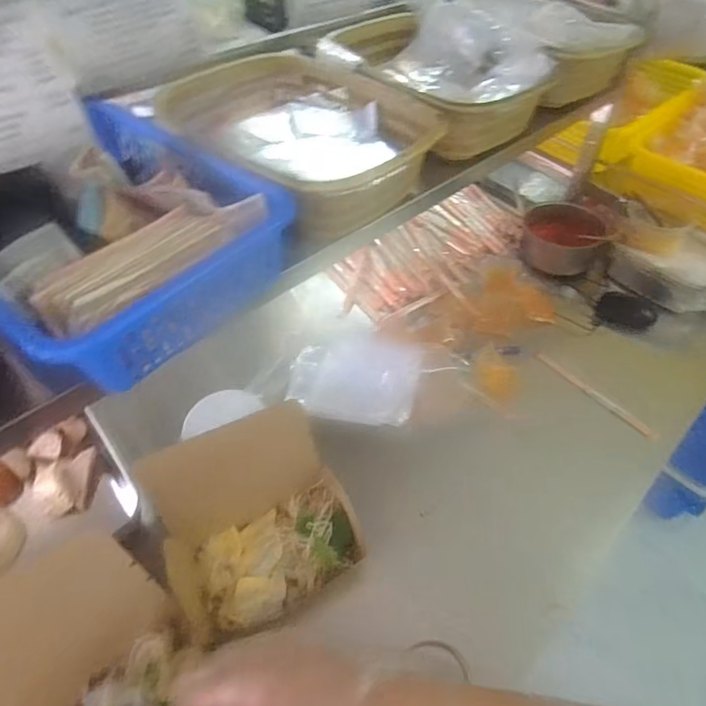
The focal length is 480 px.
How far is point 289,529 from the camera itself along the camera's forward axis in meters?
0.575

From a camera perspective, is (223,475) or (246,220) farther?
(223,475)

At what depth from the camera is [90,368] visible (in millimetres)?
353

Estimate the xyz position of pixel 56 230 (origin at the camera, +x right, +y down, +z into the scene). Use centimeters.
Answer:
(-25.9, -11.0, 44.2)

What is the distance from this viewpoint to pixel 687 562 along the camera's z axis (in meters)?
1.206

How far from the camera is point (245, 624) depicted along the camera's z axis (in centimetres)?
53.0

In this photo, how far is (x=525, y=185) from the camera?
132.1cm

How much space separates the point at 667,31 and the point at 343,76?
0.475 metres

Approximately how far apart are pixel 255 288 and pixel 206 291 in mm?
63

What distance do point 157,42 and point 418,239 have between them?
0.678 m

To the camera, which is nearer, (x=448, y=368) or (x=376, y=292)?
(x=448, y=368)

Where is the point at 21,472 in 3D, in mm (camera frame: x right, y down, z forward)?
(-419, 150, 664)

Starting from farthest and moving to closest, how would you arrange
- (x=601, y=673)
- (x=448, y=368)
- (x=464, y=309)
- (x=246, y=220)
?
(x=601, y=673), (x=464, y=309), (x=448, y=368), (x=246, y=220)

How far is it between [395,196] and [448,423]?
1.149 feet

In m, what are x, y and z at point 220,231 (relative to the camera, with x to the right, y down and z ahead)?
(-0.112, -0.106, 0.419)

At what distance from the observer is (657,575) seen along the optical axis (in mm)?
1210

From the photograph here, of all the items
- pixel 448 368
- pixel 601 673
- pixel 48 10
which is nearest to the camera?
pixel 48 10

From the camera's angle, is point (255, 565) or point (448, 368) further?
point (448, 368)

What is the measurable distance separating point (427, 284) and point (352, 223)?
34.3 cm

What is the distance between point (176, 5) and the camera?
272mm

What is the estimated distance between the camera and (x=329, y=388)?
72.4cm

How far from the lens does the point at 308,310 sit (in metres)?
0.827

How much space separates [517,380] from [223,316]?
458 millimetres
